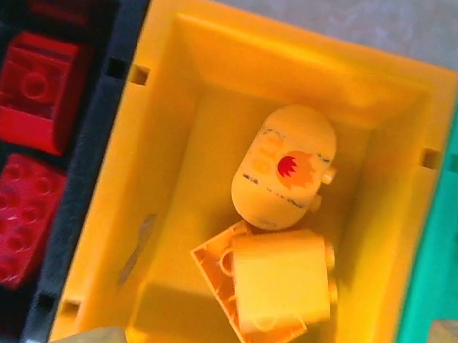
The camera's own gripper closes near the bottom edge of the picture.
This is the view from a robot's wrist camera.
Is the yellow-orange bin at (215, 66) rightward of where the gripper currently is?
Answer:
no
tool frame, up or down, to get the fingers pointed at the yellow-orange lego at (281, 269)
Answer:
down
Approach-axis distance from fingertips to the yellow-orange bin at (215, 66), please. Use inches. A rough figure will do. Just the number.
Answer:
5
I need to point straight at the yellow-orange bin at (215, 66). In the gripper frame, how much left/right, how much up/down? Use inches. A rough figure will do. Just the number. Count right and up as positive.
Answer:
[-1, 2]
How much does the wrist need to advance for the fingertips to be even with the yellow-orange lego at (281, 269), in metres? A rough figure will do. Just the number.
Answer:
0.07
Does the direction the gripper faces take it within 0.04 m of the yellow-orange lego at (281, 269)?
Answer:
yes
